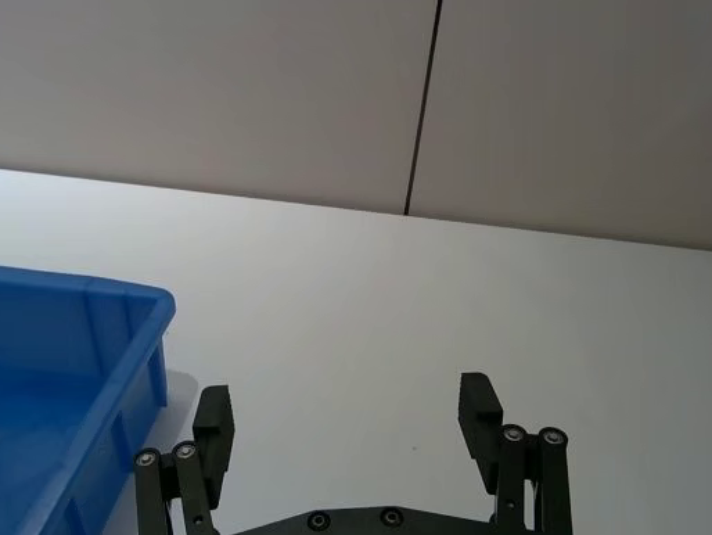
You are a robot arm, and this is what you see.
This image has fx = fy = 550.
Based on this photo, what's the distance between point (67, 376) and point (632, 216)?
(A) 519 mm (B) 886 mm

A

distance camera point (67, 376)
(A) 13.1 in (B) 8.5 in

A

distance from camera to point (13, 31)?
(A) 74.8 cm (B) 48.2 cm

B

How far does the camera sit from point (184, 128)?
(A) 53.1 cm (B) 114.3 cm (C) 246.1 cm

A

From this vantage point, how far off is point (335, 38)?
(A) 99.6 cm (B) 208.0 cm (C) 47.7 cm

C

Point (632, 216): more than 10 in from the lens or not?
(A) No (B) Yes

B

